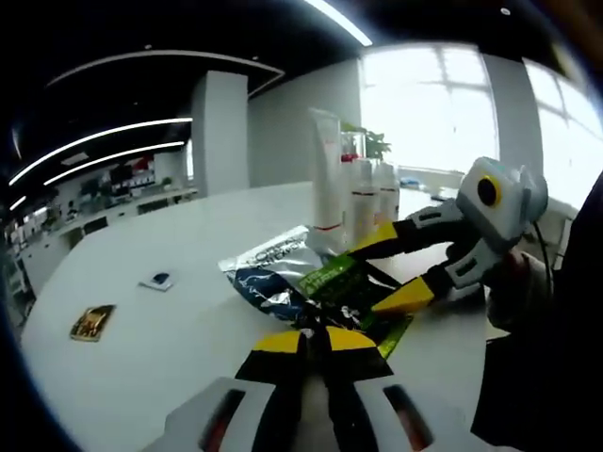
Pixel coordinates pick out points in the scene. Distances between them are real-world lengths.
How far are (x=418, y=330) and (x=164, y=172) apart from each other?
6.066 m

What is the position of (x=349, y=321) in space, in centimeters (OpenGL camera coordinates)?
(2.7, -5.9, -13.1)

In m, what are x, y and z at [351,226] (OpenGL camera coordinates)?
(0.049, 0.014, -0.238)

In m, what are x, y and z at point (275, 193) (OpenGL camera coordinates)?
(-0.162, 0.203, -0.892)

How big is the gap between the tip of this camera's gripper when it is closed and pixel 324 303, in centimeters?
1.5

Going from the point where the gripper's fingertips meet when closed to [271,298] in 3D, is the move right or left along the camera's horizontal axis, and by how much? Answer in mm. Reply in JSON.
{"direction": "left", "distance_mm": 24}

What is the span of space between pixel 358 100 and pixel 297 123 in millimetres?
1128

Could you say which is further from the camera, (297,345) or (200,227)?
(200,227)

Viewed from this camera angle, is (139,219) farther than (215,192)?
No

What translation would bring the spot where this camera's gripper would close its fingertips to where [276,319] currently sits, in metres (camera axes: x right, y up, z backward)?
(-0.025, -0.016, -0.026)

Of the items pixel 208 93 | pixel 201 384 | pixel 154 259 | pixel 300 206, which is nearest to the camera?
pixel 201 384

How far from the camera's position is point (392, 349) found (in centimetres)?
11.5

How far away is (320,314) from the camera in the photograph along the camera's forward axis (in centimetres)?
12.5

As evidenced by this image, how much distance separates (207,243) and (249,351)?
25.4 centimetres

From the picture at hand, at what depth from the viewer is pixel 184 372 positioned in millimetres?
92

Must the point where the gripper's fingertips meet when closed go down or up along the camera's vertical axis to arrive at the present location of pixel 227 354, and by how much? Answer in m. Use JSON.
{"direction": "down", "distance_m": 0.032}

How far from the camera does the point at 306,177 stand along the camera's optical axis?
309.0cm

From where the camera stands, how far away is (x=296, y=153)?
3.076 metres

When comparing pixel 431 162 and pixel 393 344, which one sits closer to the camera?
pixel 393 344

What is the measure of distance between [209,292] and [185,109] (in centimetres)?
492.9

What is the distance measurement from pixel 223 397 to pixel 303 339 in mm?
60

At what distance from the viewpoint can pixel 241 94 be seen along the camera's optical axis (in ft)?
8.010

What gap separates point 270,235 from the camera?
1.137 ft

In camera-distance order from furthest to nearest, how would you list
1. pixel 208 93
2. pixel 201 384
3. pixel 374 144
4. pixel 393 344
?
pixel 208 93 > pixel 374 144 > pixel 393 344 > pixel 201 384

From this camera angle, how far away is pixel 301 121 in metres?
2.833

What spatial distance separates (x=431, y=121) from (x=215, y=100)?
2940 millimetres

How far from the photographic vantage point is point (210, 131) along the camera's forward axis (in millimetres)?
2328
